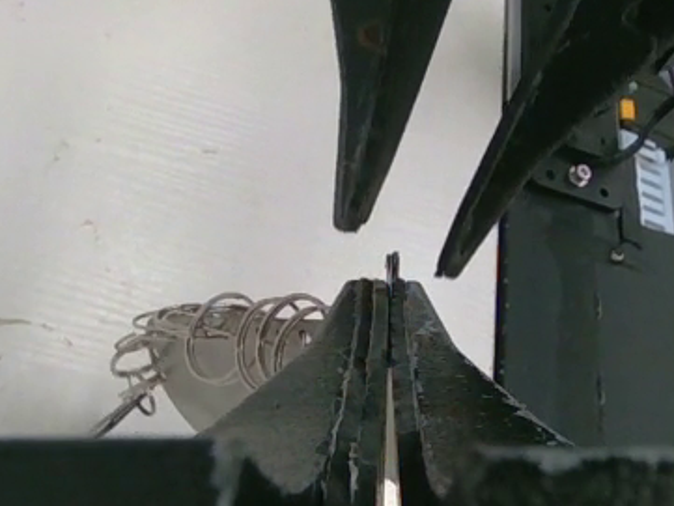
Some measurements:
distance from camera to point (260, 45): 18 inches.
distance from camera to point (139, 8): 17 inches.
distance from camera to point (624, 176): 20 inches.
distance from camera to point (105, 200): 15 inches.
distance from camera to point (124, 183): 16 inches.
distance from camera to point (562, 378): 17 inches.
